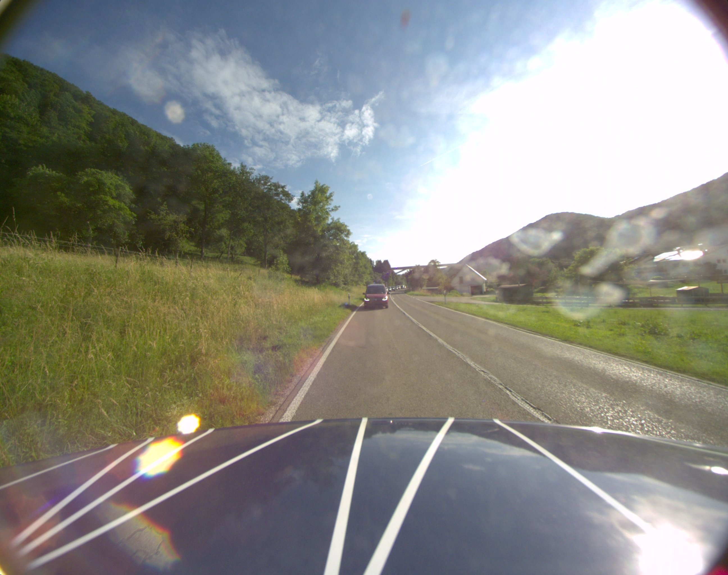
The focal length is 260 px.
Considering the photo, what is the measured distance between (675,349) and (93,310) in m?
14.1

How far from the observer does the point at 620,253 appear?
144 feet

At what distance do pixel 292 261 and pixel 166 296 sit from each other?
69.2ft

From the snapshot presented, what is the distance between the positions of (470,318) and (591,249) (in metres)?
48.5

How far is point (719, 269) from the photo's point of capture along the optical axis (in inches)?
2687

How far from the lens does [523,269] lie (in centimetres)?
6362

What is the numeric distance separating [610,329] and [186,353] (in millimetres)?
14321

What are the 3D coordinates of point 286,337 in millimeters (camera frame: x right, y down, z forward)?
(-2730, 1626, 8859)

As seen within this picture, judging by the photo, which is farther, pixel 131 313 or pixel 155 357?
pixel 131 313

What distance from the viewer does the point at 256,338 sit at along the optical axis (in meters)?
7.74

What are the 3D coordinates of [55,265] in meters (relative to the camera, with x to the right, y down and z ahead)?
(-7.53, -0.61, 6.21)

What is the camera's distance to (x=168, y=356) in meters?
5.06

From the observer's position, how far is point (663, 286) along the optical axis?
54659 mm

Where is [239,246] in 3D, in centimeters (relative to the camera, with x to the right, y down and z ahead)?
(-2821, -986, 5720)

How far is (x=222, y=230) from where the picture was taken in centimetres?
4976

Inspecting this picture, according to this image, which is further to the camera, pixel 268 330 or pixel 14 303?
pixel 268 330

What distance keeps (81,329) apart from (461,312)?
48.2 ft

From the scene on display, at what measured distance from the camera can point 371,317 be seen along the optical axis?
553 inches

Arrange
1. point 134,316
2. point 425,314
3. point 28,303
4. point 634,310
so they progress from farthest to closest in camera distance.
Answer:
point 634,310 → point 425,314 → point 134,316 → point 28,303

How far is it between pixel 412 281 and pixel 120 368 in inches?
2109

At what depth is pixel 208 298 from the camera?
9473mm

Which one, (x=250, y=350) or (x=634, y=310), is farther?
(x=634, y=310)

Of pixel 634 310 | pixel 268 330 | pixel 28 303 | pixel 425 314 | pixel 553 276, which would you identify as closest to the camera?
pixel 28 303
